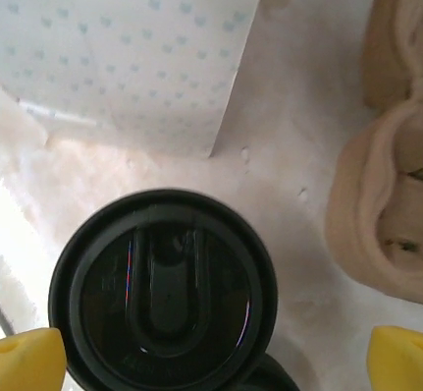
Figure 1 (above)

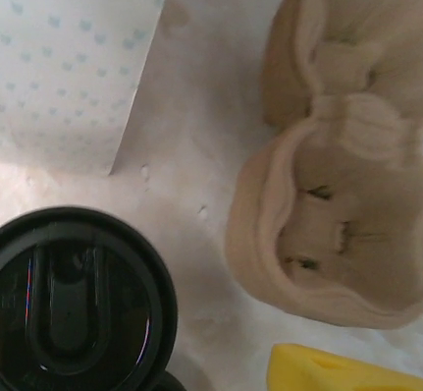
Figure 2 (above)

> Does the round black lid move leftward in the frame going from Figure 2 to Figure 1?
no
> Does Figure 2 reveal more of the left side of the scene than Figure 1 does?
no
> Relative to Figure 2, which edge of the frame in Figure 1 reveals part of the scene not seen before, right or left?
left
